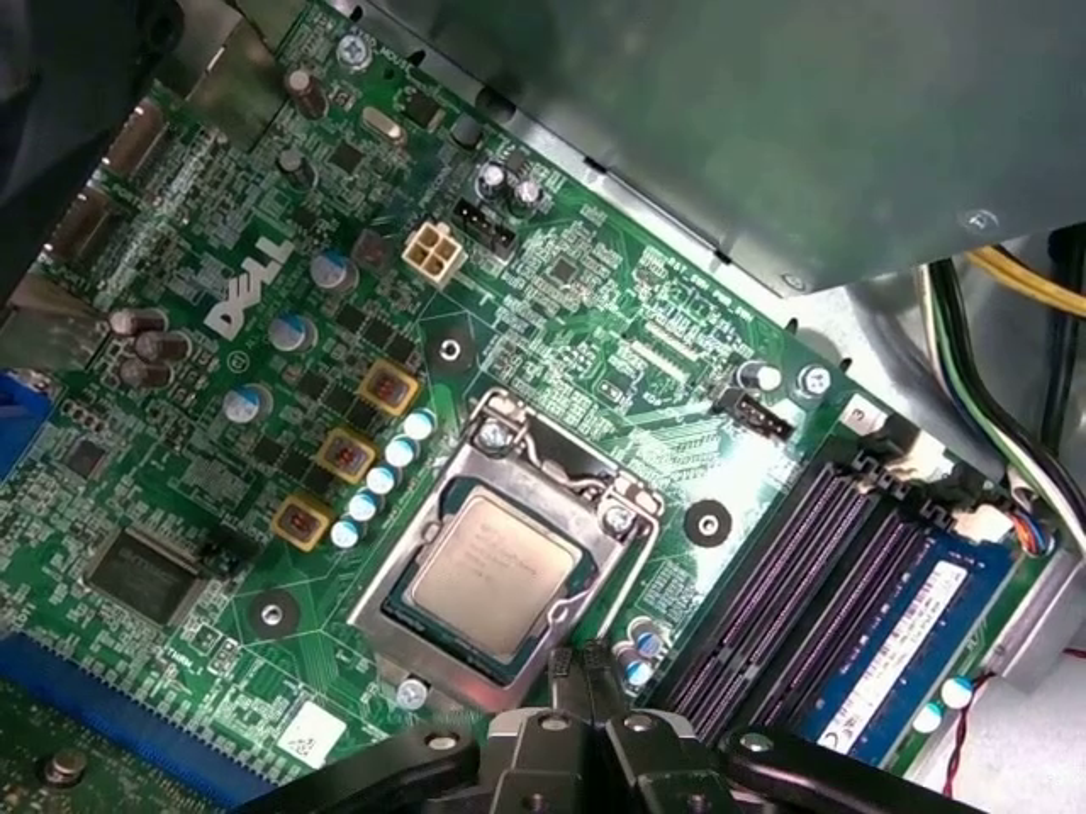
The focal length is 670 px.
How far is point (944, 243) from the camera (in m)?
0.107
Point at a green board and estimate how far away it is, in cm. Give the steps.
Pixel: (598, 323)
Edge pixels: (170, 722), (559, 172)
Size in the image = √((559 - 170)² + (722 - 172)²) = 674 px
Actual size ≈ 15.9 cm
Depth = focal length · actual size / size in the image = 670 · 15.9 / 674 = 15.8 cm
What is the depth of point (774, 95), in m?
0.099
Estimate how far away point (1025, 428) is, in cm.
17.9
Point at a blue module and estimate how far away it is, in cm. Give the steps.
Pixel: (869, 702)
Edge pixels: (874, 621), (946, 670)
Size in the image = √((946 - 874)² + (670 - 621)²) = 87 px
Actual size ≈ 1.8 cm
Depth = focal length · actual size / size in the image = 670 · 1.8 / 87 = 13.9 cm
